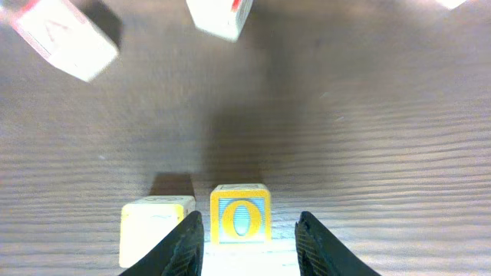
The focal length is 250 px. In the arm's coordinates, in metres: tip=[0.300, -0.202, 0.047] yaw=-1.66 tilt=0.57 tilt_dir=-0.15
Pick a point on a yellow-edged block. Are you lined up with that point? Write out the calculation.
Yellow-edged block: pixel (241, 200)
Where the gripper would land: (243, 212)
Error right in the picture ≈ -0.001 m
Error up in the picture ≈ 0.006 m
Picture right, in the arm's axes = (cos(yaw), sin(yaw)) = (cos(-1.66), sin(-1.66)) = (-0.089, -0.996)
Picture up, in the arm's axes = (-sin(yaw), cos(yaw)) = (0.996, -0.089)
Move = error right × picture right + error up × picture up = -0.001 × (-0.089, -0.996) + 0.006 × (0.996, -0.089) = (0.006, 0.000) m
Goal = tip + move = (0.300, -0.202) + (0.006, 0.000) = (0.306, -0.202) m
Distance to move = √(0.006² + 0.000²) = 0.006 m
Lined up (within 0.02 m)? 0.006 < 0.02, so yes
